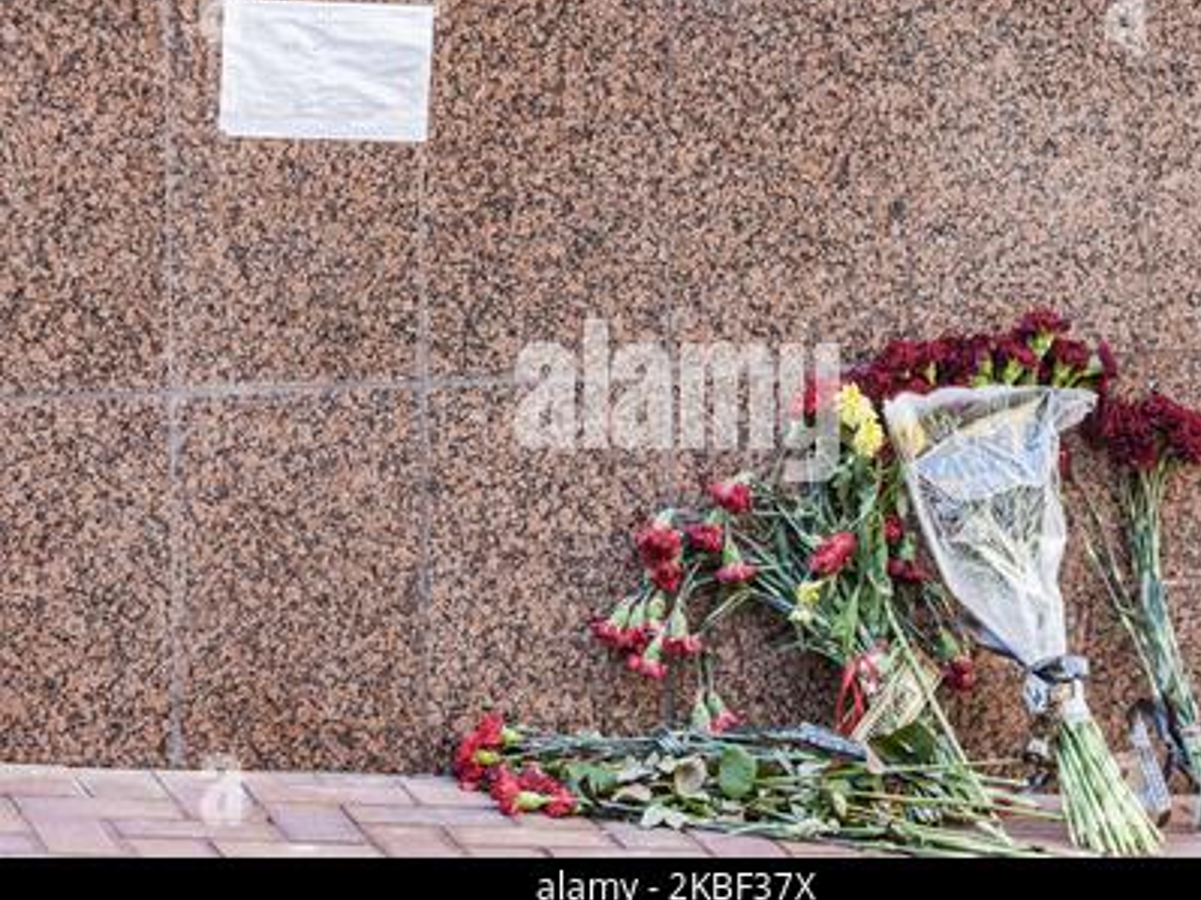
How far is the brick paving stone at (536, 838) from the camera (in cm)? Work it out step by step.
Opposite edges: (454, 840), (610, 837)
Real size ≈ 28.5 cm
Apparent size = √((610 − 454)² + (840 − 837)²) = 156 px
Focal length ≈ 4240 px
Depth = focal length × real size ÷ apparent size = 4240 × 28.5 ÷ 156 = 774.6 cm
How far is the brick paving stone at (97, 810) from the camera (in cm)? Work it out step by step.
Opposite edges: (18, 809), (178, 810)
Real size ≈ 29.2 cm
Apparent size = √((178 − 18)² + (810 − 809)²) = 160 px
Depth = focal length × real size ÷ apparent size = 4240 × 29.2 ÷ 160 = 773.8 cm
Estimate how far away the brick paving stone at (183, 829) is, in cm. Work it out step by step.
Opposite edges: (111, 828), (275, 831)
Real size ≈ 29.3 cm
Apparent size = √((275 − 111)² + (831 − 828)²) = 164 px
Depth = focal length × real size ÷ apparent size = 4240 × 29.3 ÷ 164 = 757.5 cm
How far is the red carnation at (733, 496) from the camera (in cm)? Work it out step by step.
Opposite edges: (710, 495), (752, 495)
Real size ≈ 8.5 cm
Apparent size = 752 − 710 = 42 px
Depth = focal length × real size ÷ apparent size = 4240 × 8.5 ÷ 42 = 858.1 cm
